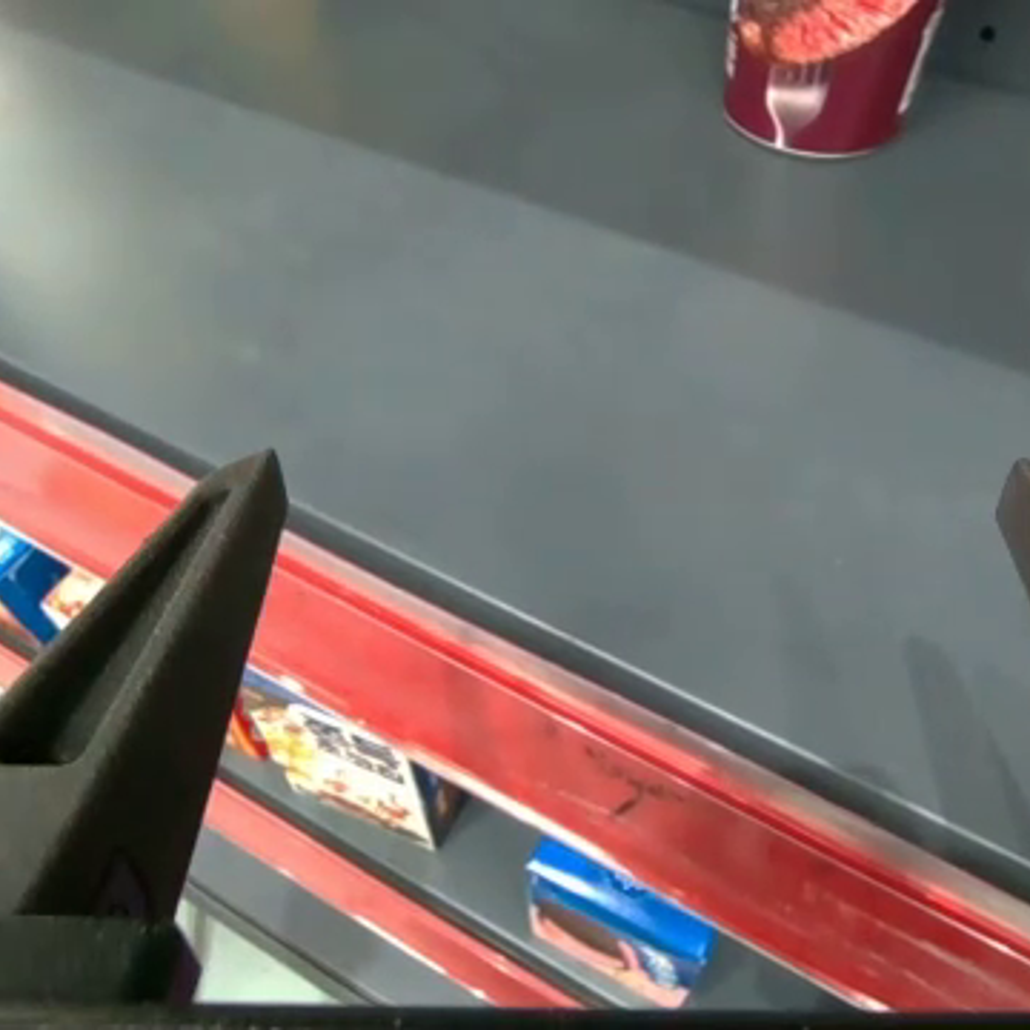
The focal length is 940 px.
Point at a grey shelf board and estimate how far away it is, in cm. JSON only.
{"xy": [648, 370], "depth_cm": 29.8}
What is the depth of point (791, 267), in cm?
33.1
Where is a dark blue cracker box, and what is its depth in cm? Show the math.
Pixel: (602, 916)
Edge pixels: (530, 877), (699, 973)
Apparent span = √((699 - 530)² + (973 - 877)²) = 194 px
Physical span ≈ 9.8 cm
Depth = focal length · physical span / apparent span = 940 · 9.8 / 194 = 47.5 cm
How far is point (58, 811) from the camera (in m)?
0.072
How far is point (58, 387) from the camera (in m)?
0.285
